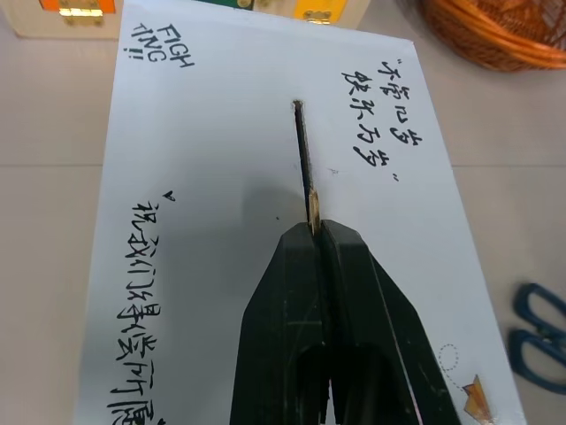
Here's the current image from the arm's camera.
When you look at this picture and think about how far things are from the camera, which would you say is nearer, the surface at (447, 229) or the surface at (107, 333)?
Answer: The surface at (107, 333).
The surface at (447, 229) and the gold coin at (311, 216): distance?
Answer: 5.9cm.
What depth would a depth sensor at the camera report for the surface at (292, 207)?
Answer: 11.2cm.
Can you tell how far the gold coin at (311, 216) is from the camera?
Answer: 9.6cm.
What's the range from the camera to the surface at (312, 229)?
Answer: 9.1cm.
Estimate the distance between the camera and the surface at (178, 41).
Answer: 12.8cm.
